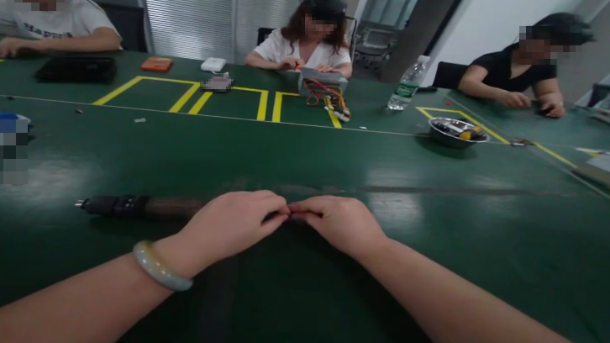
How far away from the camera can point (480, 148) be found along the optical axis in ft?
2.44

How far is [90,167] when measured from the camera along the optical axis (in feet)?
1.39

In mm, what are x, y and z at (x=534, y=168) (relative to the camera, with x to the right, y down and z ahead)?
(593, -14, 694)

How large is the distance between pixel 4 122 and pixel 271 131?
20.27 inches

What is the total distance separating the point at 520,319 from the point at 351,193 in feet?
0.91

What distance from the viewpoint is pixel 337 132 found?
67.9 centimetres

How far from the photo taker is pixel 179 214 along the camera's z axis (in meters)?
0.33

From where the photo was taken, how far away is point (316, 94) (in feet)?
2.57

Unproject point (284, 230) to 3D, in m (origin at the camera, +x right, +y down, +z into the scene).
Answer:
(-0.028, 0.103, 0.360)

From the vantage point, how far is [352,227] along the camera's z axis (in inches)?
12.96

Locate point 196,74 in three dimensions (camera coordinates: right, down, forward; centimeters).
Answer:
(-38.1, -44.8, 84.9)

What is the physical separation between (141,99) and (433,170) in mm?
762

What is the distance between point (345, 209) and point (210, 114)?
49.7 cm

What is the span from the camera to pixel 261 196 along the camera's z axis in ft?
1.07

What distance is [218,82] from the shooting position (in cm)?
81.1

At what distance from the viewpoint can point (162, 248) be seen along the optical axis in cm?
26.3

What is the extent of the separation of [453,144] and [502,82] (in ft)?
3.31

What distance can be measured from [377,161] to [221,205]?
0.40 meters
